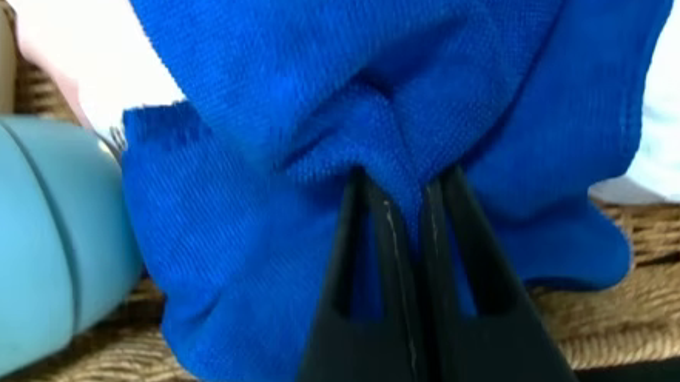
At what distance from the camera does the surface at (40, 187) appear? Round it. Roughly 13 cm from the viewpoint.
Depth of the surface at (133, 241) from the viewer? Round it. Estimated at 16 cm.
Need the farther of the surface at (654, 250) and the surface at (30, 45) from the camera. That would be the surface at (654, 250).
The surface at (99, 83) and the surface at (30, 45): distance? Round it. About 3 cm, straight-line.
